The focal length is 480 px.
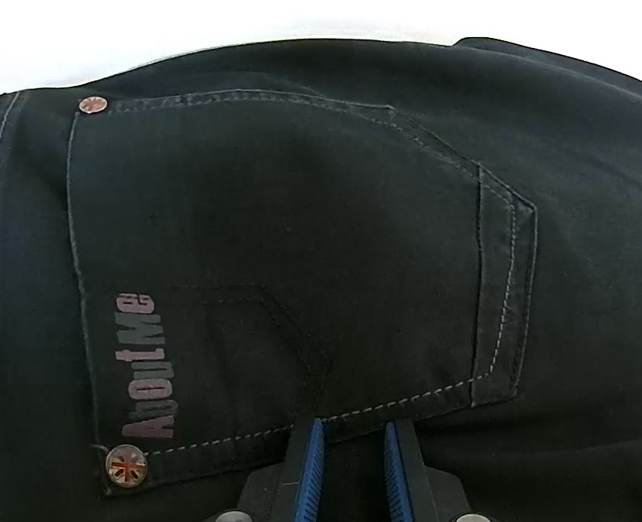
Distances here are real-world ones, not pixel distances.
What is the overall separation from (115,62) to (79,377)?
0.702ft

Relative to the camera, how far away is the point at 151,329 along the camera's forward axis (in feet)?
0.388

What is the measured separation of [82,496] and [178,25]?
29.4cm

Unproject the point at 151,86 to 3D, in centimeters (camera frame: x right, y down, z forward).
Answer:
(-6.6, -6.9, 16.9)

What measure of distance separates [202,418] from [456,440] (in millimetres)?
66

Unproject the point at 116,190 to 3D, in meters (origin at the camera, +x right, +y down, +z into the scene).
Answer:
(-0.062, -0.022, 0.136)

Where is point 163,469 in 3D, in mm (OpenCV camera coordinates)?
(-39, 49, 103)

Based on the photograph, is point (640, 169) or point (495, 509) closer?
point (495, 509)

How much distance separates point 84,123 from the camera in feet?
0.484

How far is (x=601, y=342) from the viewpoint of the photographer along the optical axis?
0.433ft

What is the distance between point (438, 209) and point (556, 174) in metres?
0.061

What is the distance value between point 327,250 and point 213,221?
0.034 m

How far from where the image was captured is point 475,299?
0.134 meters

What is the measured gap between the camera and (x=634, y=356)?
131 mm

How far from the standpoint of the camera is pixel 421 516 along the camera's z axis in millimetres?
73

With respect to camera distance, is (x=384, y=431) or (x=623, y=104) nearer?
(x=384, y=431)

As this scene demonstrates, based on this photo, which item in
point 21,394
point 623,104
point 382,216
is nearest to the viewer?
point 21,394

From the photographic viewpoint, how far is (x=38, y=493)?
9.1cm

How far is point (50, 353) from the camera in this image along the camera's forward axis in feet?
0.364

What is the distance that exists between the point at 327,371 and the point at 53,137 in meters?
0.120

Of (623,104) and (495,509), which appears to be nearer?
(495,509)

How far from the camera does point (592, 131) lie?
0.187 metres

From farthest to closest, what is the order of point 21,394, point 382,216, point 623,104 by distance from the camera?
point 623,104 → point 382,216 → point 21,394
